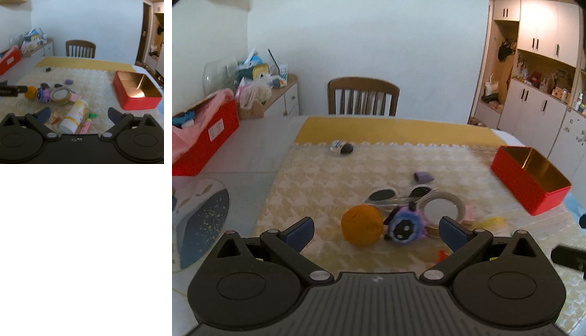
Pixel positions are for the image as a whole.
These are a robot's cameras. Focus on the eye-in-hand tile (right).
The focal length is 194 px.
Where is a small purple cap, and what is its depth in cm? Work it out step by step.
Position in the image: (423, 177)
Edge pixels: (413, 177), (434, 177)
Size in pixels = 434 − 413 = 21 px
Real size ≈ 4.1 cm
Distance = focal length × real size ÷ size in pixels = 194 × 4.1 ÷ 21 = 37.9 cm
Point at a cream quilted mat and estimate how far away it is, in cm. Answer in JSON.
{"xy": [317, 181], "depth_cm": 34.3}
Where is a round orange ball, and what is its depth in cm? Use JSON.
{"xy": [362, 225], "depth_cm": 22.6}
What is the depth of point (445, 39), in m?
1.010
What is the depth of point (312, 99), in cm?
115.0
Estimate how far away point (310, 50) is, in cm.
95.4
